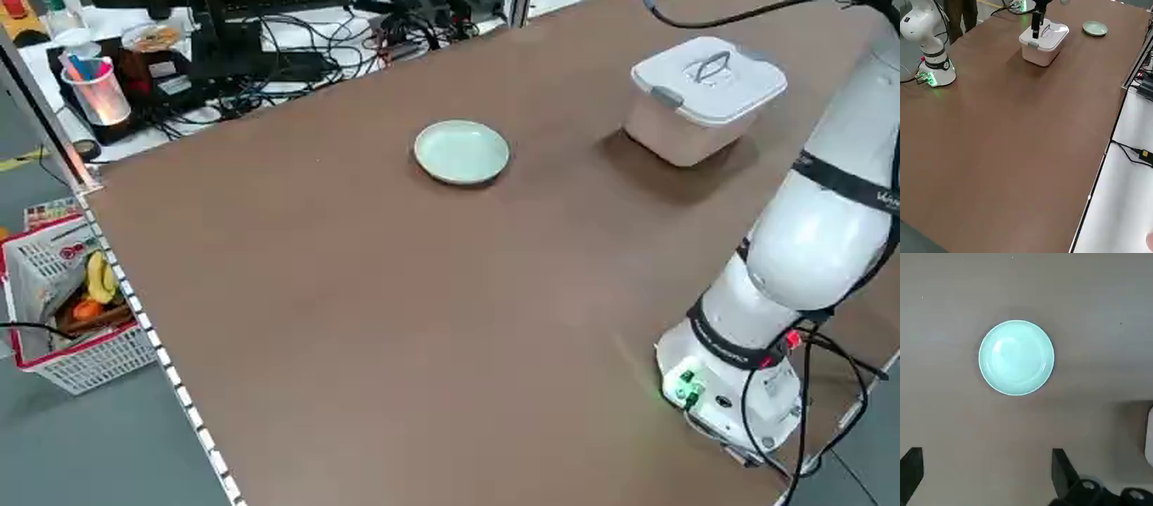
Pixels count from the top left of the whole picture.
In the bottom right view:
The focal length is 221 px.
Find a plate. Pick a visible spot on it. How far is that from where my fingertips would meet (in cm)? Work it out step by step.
Where the fingertips would meet: pixel (988, 451), depth ≈ 15.6 cm
Plate: pixel (1016, 357), depth ≈ 59.7 cm
Forward = object depth − fingertip depth = 59.7 − 15.6 = 44.1 cm
Right of the fingertips ≈ 5.1 cm
Down from the fingertips ≈ -11.2 cm
Total distance = √(forward² + right² + down²) = √(44.1² + 5.1² + (-11.2)²) = 45.8 cm
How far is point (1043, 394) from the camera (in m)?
0.619
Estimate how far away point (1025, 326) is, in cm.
57.8
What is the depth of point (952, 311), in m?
0.591
